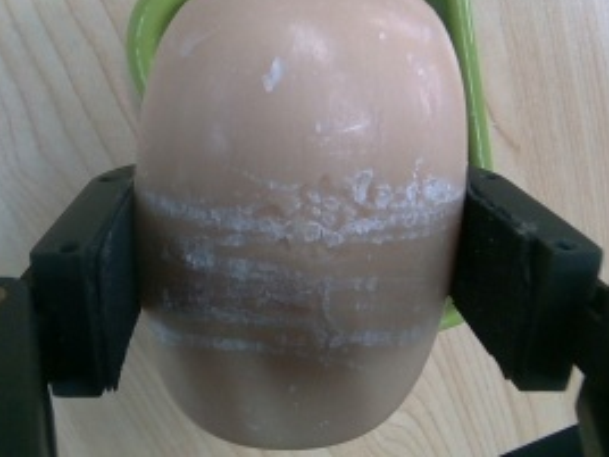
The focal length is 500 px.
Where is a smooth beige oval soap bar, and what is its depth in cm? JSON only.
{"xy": [301, 171], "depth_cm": 7.2}
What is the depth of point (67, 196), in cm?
16.9
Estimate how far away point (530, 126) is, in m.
0.19
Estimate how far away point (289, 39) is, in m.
0.07
